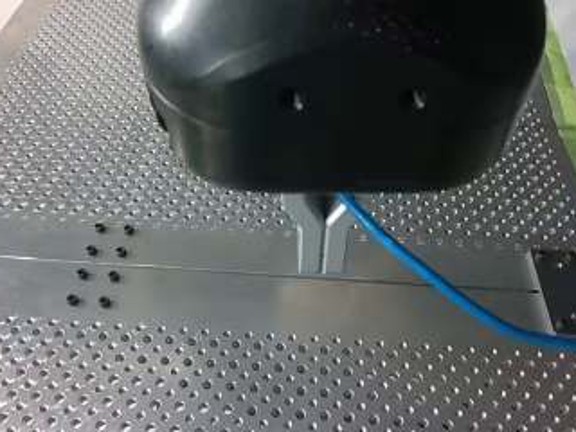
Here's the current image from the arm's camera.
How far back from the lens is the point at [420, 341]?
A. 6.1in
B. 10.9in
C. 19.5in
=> C.
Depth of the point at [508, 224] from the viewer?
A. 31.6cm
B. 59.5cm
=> B.
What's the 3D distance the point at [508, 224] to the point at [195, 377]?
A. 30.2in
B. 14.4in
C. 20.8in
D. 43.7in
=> B.
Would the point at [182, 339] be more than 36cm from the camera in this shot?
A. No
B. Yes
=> B.
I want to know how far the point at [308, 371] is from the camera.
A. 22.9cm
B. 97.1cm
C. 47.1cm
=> C.
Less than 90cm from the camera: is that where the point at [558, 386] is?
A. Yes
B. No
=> A.
